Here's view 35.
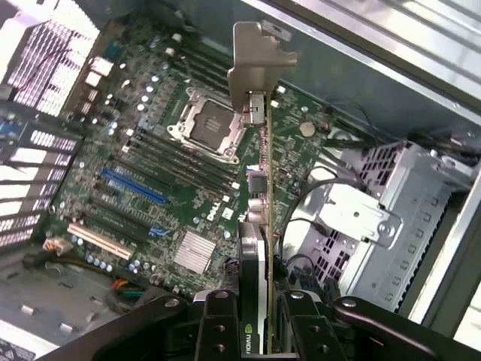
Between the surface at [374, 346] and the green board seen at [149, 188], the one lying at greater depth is the green board seen at [149, 188].
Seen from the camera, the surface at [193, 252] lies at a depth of 38.0 centimeters.
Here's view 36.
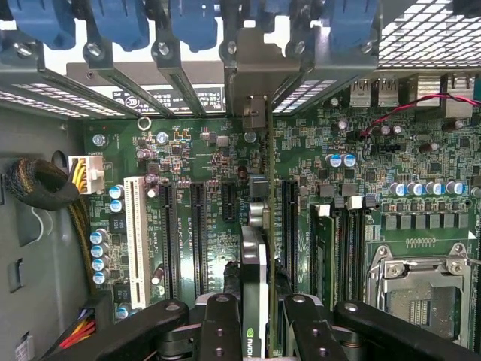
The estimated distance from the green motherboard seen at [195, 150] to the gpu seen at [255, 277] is 9.9 centimeters.
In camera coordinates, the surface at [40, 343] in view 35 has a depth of 24.1 centimeters.
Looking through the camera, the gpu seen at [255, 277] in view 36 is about 13.2 centimeters away.
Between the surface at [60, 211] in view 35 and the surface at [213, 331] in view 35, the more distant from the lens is the surface at [60, 211] in view 35.
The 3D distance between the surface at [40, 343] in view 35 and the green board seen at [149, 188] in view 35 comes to 19.7 centimeters.
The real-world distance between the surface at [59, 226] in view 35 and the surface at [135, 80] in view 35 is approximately 21.5 centimeters.
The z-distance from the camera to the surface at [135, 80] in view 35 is 38.4 centimeters.
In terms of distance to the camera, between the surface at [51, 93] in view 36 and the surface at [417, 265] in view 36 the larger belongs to the surface at [417, 265] in view 36.
